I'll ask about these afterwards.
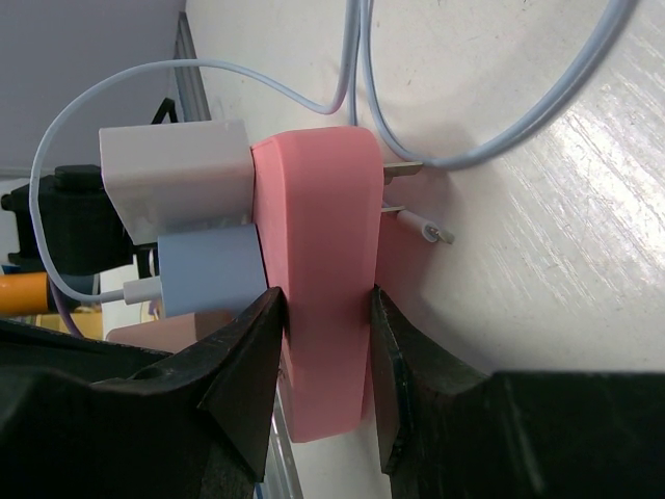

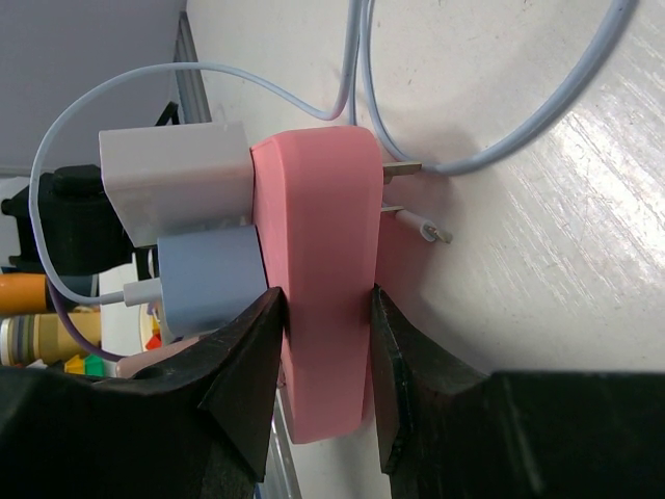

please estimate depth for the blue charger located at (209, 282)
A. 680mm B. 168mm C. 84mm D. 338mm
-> B
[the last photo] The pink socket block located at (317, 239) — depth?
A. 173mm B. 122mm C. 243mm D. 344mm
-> B
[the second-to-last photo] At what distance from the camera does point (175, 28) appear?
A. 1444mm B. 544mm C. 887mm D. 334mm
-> B
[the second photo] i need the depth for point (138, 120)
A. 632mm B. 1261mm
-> A
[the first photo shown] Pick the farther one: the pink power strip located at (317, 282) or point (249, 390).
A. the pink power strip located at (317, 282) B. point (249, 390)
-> A
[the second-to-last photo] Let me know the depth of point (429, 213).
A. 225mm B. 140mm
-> B
